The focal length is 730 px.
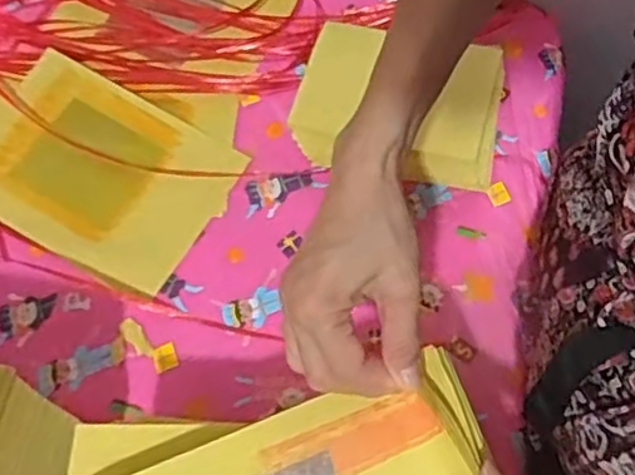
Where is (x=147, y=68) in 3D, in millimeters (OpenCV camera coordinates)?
(-163, -169, 734)

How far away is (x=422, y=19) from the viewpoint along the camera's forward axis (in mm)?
387

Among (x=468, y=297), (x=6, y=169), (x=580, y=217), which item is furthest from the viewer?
(x=6, y=169)

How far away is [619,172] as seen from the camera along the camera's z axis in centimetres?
33.8

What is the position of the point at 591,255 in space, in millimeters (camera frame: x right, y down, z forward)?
(162, 11, 418)

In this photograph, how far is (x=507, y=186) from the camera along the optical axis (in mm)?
648

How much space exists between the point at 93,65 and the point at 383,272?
1.568 feet

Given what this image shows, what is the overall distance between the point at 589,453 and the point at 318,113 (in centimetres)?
33.0

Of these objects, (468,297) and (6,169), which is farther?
(6,169)

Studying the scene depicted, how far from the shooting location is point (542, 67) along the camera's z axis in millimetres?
682

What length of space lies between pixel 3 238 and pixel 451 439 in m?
0.460

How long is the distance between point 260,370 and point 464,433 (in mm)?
251

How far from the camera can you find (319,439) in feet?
1.439

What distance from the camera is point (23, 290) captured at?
680 millimetres

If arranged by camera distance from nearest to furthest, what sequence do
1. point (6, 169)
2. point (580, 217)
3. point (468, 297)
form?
point (580, 217) < point (468, 297) < point (6, 169)

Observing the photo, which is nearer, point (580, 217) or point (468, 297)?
point (580, 217)

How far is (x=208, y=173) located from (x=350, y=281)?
0.335m

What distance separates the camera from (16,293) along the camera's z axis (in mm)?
680

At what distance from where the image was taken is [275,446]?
44.1 cm

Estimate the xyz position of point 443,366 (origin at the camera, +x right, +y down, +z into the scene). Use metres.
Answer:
(0.075, 0.073, 0.433)

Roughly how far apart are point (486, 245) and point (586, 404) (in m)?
0.219

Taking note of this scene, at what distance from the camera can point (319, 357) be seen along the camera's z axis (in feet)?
1.324
